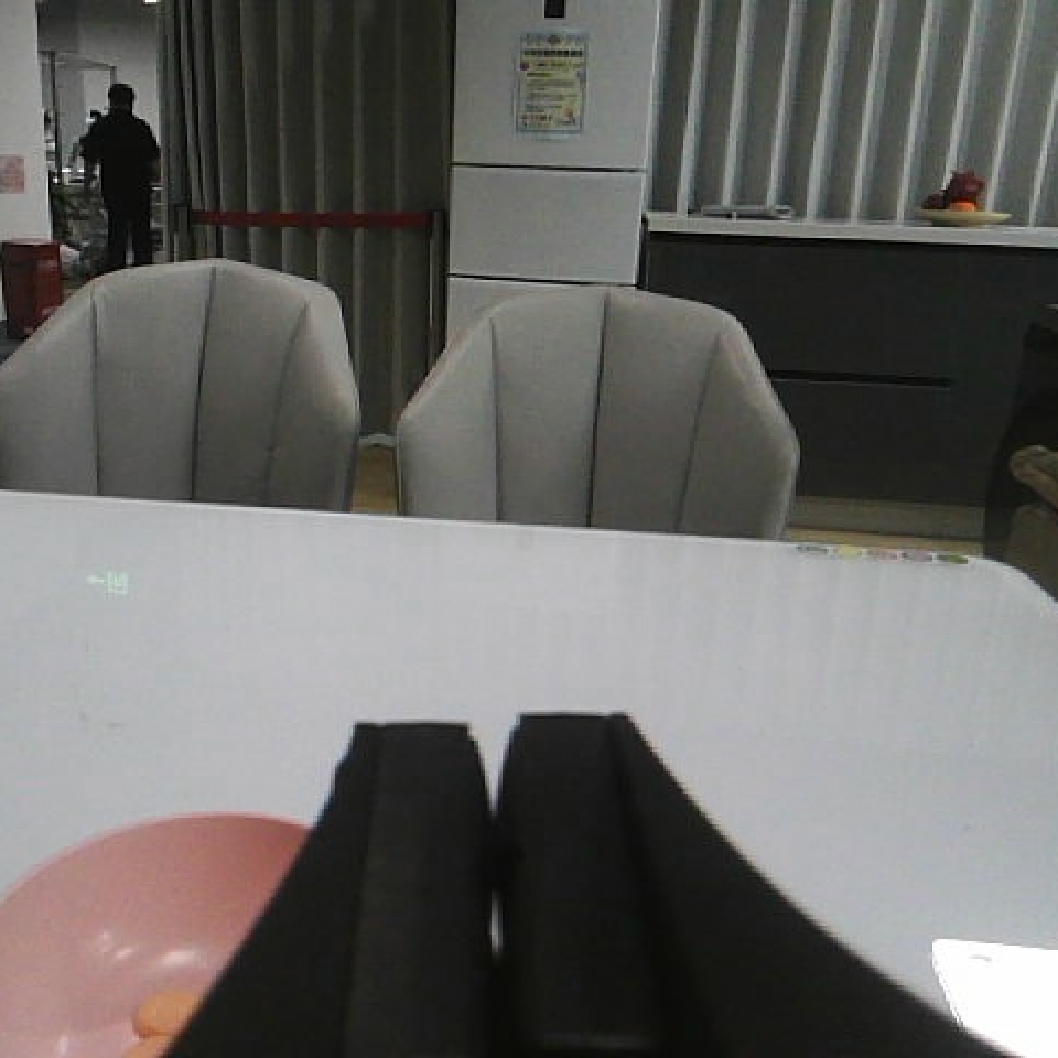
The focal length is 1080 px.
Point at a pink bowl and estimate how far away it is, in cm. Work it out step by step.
Pixel: (137, 913)
Opposite edges: (72, 850), (181, 988)
Apparent size = sqrt((181 - 72)^2 + (988 - 850)^2) = 176 px
True size: about 6.4 cm
Distance = focal length * true size / apparent size = 1080 * 6.4 / 176 = 39.3 cm
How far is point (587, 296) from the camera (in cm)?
142.0
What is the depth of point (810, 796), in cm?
54.8
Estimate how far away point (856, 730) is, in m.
0.616
